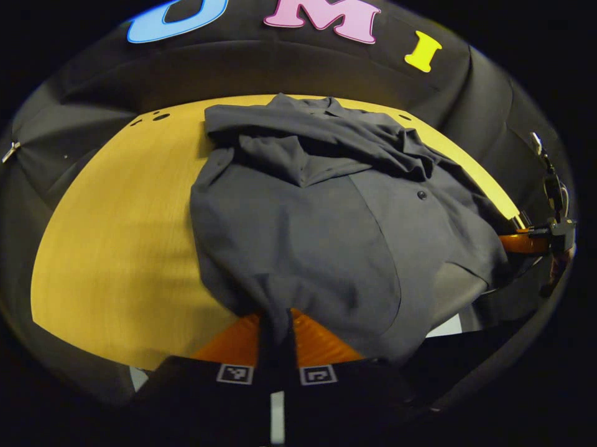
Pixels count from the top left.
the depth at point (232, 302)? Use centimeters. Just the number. 13.8
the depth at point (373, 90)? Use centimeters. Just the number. 55.4
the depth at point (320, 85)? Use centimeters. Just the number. 52.7
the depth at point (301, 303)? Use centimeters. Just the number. 14.1
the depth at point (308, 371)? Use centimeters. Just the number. 6.0
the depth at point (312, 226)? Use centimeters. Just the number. 19.1
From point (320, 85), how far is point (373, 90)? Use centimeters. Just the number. 21.1
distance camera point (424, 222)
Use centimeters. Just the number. 21.3
